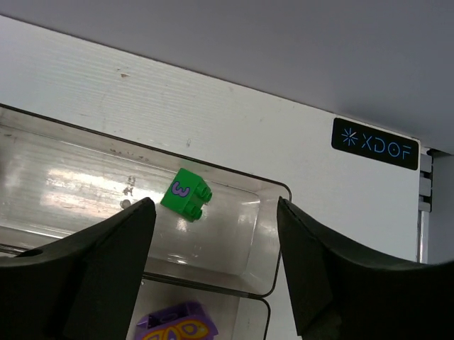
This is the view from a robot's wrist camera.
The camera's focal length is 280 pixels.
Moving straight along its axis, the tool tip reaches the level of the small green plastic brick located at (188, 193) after 44 millimetres.
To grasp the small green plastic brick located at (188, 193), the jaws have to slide left.
